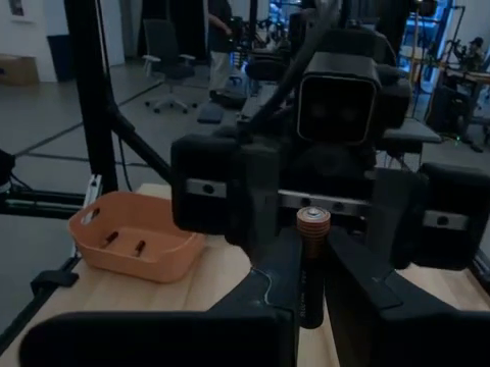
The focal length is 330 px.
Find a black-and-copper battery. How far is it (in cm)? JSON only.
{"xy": [312, 217], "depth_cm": 10.1}
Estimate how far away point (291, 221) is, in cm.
20.1
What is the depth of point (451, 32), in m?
4.642
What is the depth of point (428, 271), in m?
0.631
